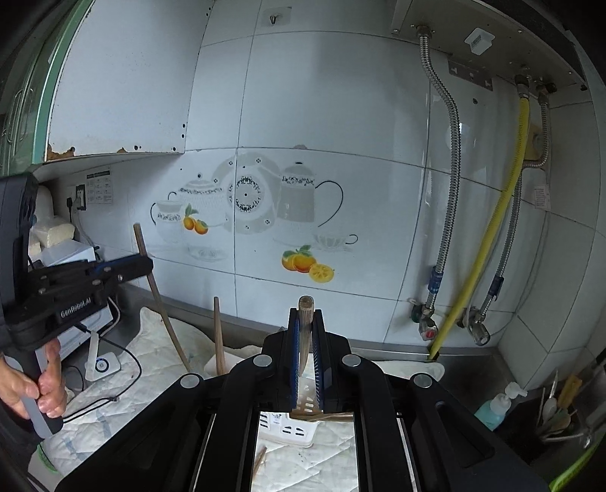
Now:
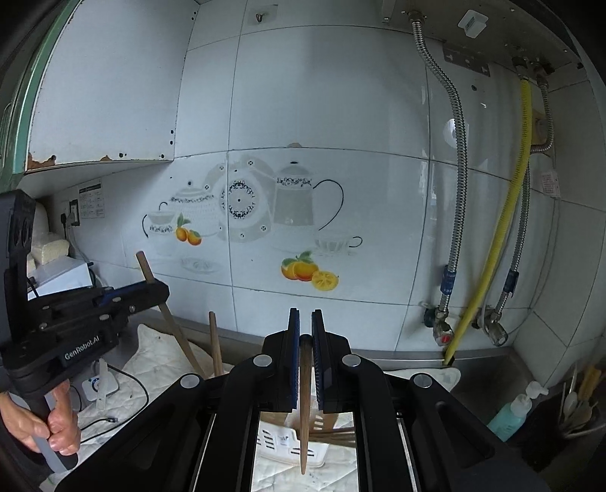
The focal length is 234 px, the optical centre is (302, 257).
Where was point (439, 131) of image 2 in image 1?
[436, 140]
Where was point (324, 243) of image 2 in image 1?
[323, 238]
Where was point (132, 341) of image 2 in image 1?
[134, 323]
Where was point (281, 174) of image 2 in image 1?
[286, 173]
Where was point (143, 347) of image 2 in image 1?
[145, 329]
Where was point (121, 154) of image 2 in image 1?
[136, 147]
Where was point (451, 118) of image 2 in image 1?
[448, 130]
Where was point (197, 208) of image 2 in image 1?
[205, 199]
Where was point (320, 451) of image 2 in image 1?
[310, 431]
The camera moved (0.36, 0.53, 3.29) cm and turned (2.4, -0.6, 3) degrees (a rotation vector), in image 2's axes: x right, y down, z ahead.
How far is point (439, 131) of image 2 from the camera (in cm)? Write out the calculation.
In image 1: (436, 140)
Lens distortion: too large to triangulate
Depth ≈ 28.2 cm
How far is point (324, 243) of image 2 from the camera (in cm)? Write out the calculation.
In image 1: (323, 238)
Lens distortion: small
With the camera's turn undone = (323, 238) rotated by (-2.4, 0.6, -3) degrees = (325, 247)
Shift in y = 247 - 243 = 4 px, too small to triangulate
Depth ≈ 37.5 cm
